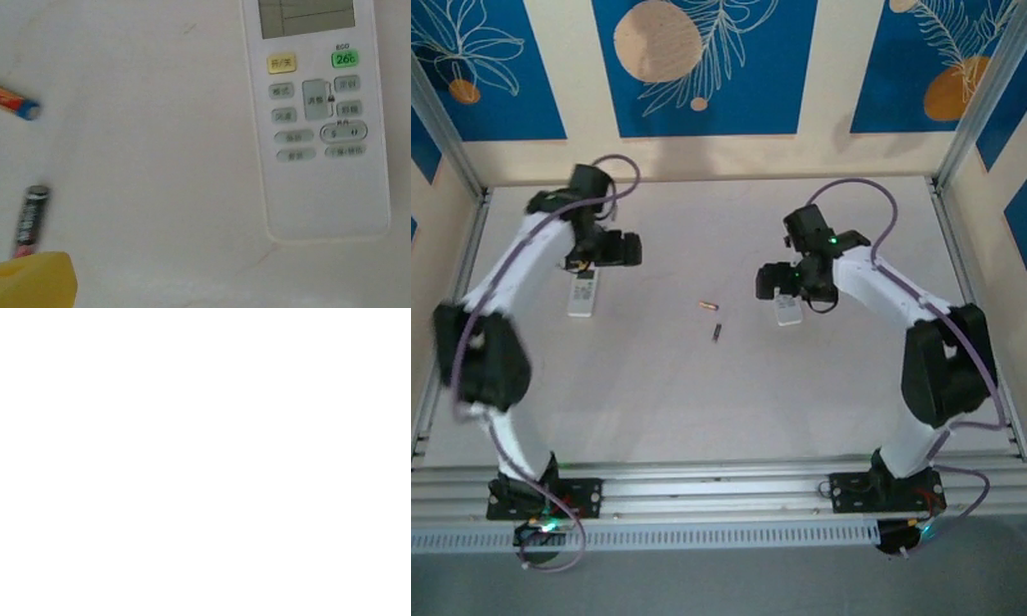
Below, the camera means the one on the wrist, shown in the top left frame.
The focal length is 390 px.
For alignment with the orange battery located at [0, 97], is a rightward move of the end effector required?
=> Nope
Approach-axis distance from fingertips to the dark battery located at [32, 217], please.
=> Around 9.5 cm
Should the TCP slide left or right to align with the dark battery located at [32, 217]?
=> Left
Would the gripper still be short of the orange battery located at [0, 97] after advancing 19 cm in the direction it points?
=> Nope
